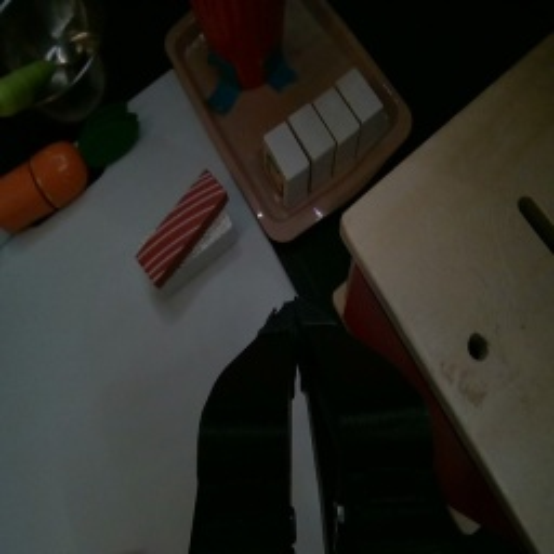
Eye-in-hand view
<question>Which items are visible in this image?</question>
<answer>Striped sushi-like block, toy carrot, clear container, green item, tray, white blocks, red object with blue parts, wooden surface, white surface, gripper.</answer>
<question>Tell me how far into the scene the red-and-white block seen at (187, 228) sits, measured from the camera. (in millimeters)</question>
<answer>266 millimeters</answer>
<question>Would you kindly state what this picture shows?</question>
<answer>The picture shows a dark gripper above a white surface with toy food items, beside a tray of white blocks and a light wooden surface.</answer>
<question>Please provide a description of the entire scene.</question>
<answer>The dimly lit scene shows a white surface on which a red-and-white striped block resembling sushi and a toy carrot rest, with a clear container holding a green item in the upper left corner. A pinkish tray at the top holds a row of white blocks and a red object with blue parts at its base, while a light wooden surface with holes occupies the right side. The dark jaws of a gripper extend upward from the bottom edge.</answer>
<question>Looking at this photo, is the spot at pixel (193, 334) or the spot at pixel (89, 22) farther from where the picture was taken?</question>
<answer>The spot at pixel (89, 22)</answer>
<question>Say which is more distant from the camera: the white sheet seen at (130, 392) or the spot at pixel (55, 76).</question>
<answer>The spot at pixel (55, 76)</answer>
